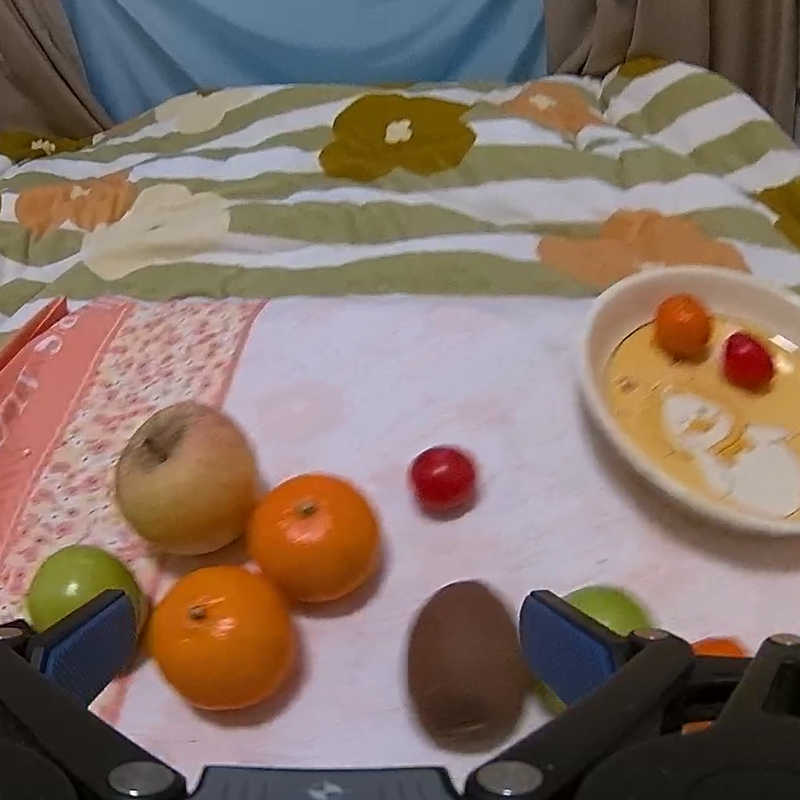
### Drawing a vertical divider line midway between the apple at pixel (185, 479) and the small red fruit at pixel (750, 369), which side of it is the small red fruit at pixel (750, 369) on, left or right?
Right

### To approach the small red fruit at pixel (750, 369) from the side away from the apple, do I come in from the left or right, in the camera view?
Right

